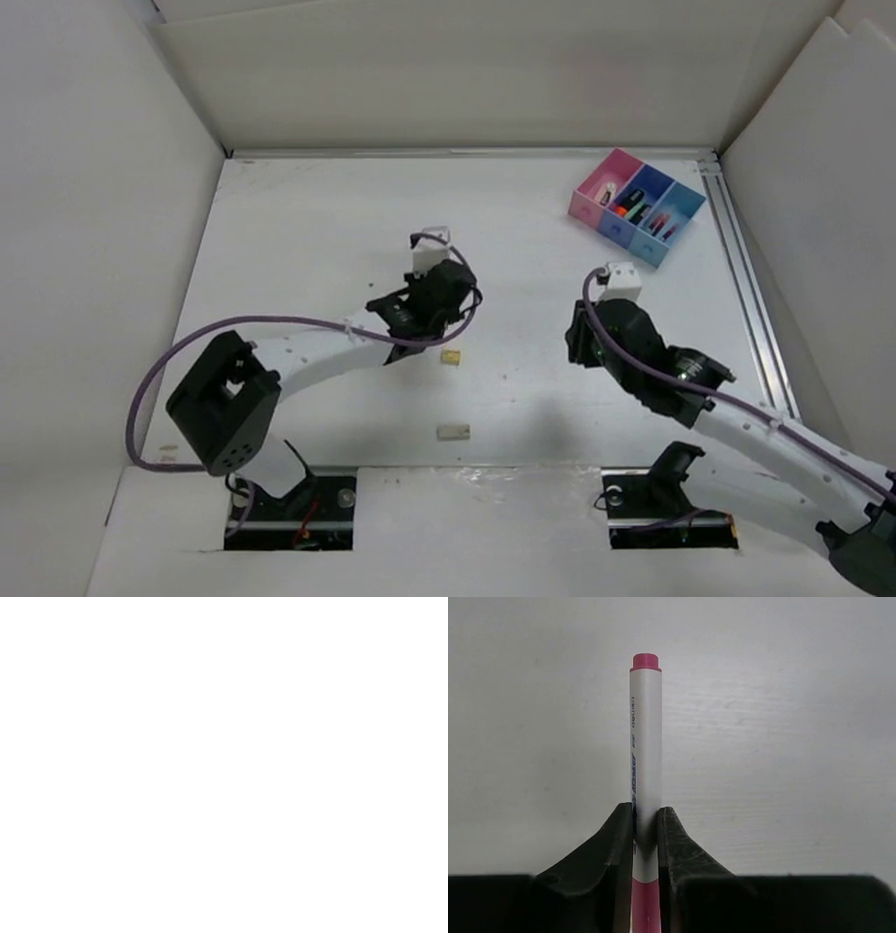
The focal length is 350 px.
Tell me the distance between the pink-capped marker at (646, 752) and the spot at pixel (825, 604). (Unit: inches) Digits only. 8.7
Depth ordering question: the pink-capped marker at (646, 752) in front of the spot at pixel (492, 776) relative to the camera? Yes.
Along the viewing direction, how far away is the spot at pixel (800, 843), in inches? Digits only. 10.2
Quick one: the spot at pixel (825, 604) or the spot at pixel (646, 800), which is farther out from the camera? spot at pixel (825, 604)
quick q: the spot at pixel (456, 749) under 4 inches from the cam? No.
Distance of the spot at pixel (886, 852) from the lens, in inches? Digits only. 10.7
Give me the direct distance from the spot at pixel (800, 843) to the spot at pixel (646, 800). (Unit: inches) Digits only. 6.5
